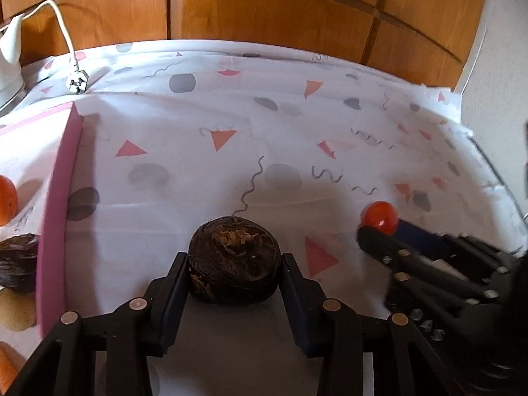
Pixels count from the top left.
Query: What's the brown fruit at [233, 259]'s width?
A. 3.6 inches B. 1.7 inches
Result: B. 1.7 inches
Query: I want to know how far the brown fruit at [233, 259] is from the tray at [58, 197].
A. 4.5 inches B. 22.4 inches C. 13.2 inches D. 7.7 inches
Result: A. 4.5 inches
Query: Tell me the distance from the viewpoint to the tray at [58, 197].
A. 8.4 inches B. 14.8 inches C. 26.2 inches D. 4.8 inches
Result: D. 4.8 inches
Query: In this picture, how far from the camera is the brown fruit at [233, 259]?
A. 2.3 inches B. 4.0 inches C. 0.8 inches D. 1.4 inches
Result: B. 4.0 inches
